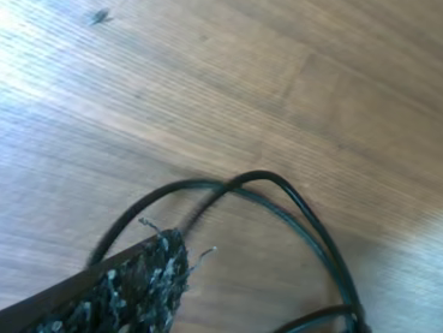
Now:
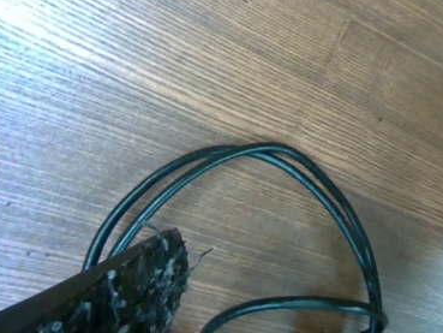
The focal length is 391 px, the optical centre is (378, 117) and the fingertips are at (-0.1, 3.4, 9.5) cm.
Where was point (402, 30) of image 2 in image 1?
[360, 62]
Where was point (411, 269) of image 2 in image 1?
[375, 293]
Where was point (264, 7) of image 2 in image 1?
[224, 43]
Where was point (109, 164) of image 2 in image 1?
[66, 202]
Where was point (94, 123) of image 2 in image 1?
[49, 161]
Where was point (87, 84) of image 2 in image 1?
[43, 123]
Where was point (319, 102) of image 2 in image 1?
[280, 133]
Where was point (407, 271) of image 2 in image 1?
[371, 295]
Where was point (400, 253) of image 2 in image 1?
[364, 277]
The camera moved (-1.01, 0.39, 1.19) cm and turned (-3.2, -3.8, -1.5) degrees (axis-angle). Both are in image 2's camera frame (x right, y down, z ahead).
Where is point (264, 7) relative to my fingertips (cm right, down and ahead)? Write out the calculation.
Same point in image 1: (224, 43)
Lens distortion: small
Corrected for the turn = (224, 43) rotated by (3.2, 3.8, 1.5) degrees = (254, 18)
Parallax in y = 18 - 7 = 11 px
Pixels from centre = 18 - 117 = -99 px
Depth = (focal length * move down - pixels from centre * move ahead) / parallax = (391 * 0.39 - (-99) * 1.19) / 11 = (152.49 - (-117.81)) / 11 = 270.3 / 11 = 24.6 cm
Right of the camera = (x - centre x) * depth / focal length = (264 - 378) * 24.6 / 391 = -7.2 cm
Down from the camera = (y - centre y) * depth / focal length = (7 - 117) * 24.6 / 391 = -6.9 cm
From the fingertips = (right, down, depth) - fingertips = (-7.2, -6.9, 24.6) - (-0.1, 3.4, 9.5) = (-7.1, -10.3, 15.1) cm
If I closed now, would that point be between the fingertips? no
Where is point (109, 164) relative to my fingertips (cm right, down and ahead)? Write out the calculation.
Same point in image 1: (66, 202)
Lens distortion: small
Corrected for the turn = (66, 202) rotated by (3.2, 3.8, 1.5) degrees = (107, 169)
Parallax in y = 169 - 164 = 5 px, too small to triangulate
Estimated depth ~ 20.3 cm
Right of the camera = (x - centre x) * depth / focal length = (109 - 378) * 20.3 / 391 = -14.0 cm
Down from the camera = (y - centre y) * depth / focal length = (164 - 117) * 20.3 / 391 = 2.4 cm
From the fingertips = (right, down, depth) - fingertips = (-14.0, 2.4, 20.3) - (-0.1, 3.4, 9.5) = (-13.9, -1.0, 10.8) cm
If I closed now, would that point be between the fingertips? no
